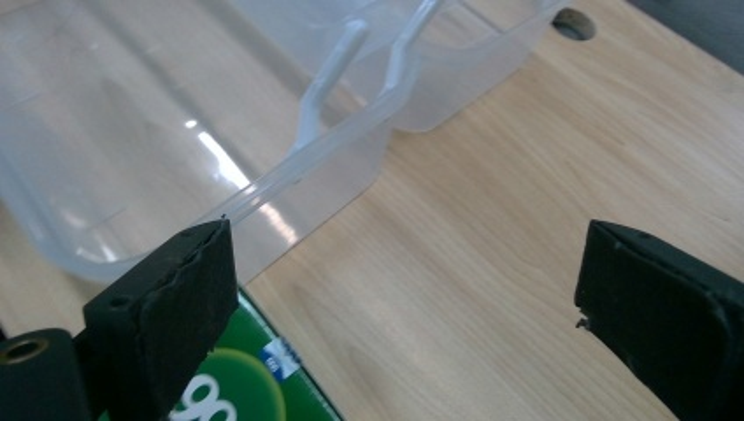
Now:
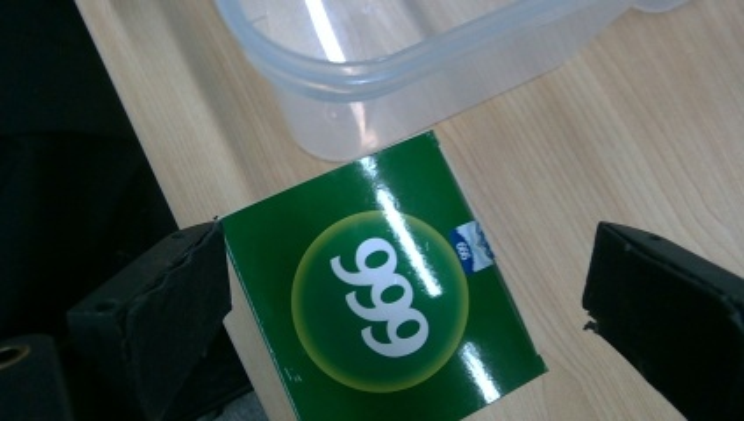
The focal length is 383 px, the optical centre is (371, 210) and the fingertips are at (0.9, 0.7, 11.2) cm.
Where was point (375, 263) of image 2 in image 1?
[200, 397]
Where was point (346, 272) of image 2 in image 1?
[176, 412]
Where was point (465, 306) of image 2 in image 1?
[282, 410]
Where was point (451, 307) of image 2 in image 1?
[271, 415]
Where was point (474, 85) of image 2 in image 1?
[306, 213]
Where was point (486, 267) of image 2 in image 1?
[294, 372]
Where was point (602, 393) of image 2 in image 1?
out of view
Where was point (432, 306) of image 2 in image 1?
[255, 417]
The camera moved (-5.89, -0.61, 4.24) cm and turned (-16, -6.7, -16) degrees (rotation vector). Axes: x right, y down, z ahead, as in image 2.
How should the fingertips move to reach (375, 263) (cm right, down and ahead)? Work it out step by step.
Match in image 1: (200, 397)
Lens distortion: small
Corrected for the turn = (200, 397) rotated by (16, 6.7, 16) degrees = (236, 233)
Parallax in x = 236 - 375 = -139 px
Pixels from centre = 236 - 371 = -135 px
Depth = (focal length · move right - pixels from centre · move ahead) / parallax = (383 · (-5.89) - (-135) · 4.24) / (-139) = (-2255.87 - (-572.4)) / (-139) = -1683.47 / (-139) = 12.1 cm
Right of the camera = (x - centre x) · depth / focal length = (375 - 371) · 12.1 / 383 = 0.1 cm
Down from the camera = (y - centre y) · depth / focal length = (263 - 210) · 12.1 / 383 = 1.7 cm
Offset = (right, down, depth) - fingertips = (0.1, 1.7, 12.1) - (0.9, 0.7, 11.2) = (-0.8, 1.0, 0.9) cm
Between the fingers? maybe
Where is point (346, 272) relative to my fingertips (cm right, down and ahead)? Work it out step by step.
Match in image 1: (176, 412)
Lens distortion: small
Corrected for the turn = (176, 412) rotated by (16, 6.7, 16) degrees = (214, 238)
Parallax in x = 214 - 346 = -132 px
Pixels from centre = 214 - 371 = -157 px
Depth = (focal length · move right - pixels from centre · move ahead) / parallax = (383 · (-5.89) - (-157) · 4.24) / (-132) = (-2255.87 - (-665.68)) / (-132) = -1590.19 / (-132) = 12.0 cm
Right of the camera = (x - centre x) · depth / focal length = (346 - 371) · 12.0 / 383 = -0.8 cm
Down from the camera = (y - centre y) · depth / focal length = (272 - 210) · 12.0 / 383 = 1.9 cm
Offset = (right, down, depth) - fingertips = (-0.8, 1.9, 12.0) - (0.9, 0.7, 11.2) = (-1.7, 1.2, 0.8) cm
Between the fingers? maybe
